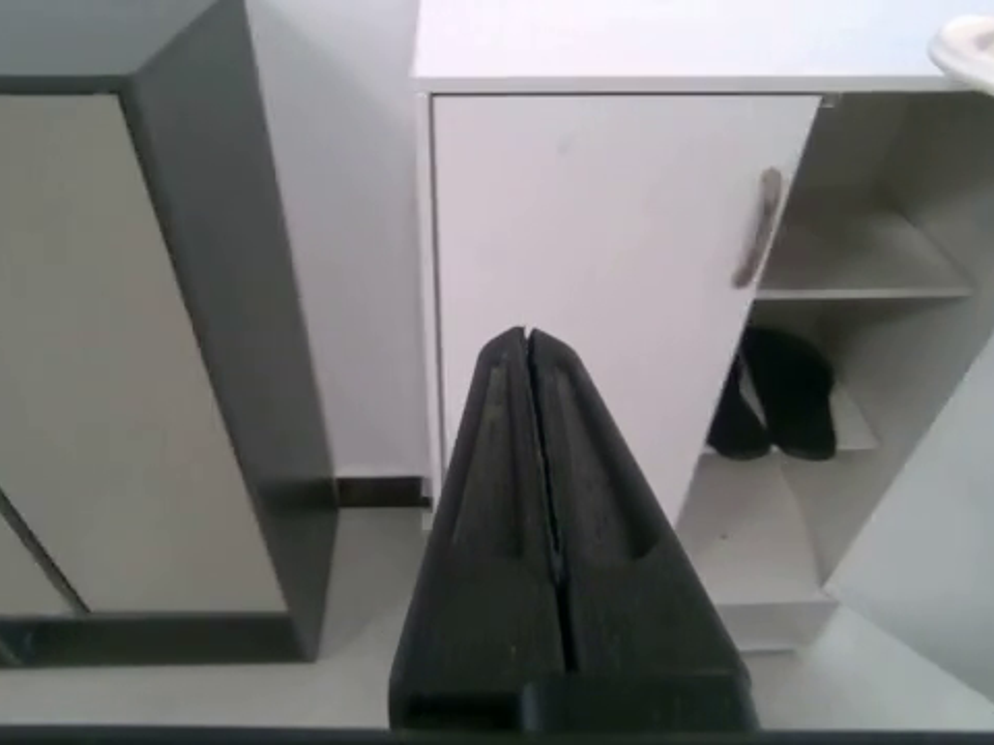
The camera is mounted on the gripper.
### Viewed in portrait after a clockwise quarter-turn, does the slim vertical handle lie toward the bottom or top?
Bottom.

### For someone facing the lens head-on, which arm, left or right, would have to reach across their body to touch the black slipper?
Right.

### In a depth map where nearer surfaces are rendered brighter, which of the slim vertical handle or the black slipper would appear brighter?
The slim vertical handle.

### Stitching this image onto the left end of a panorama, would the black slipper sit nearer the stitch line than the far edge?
Yes.

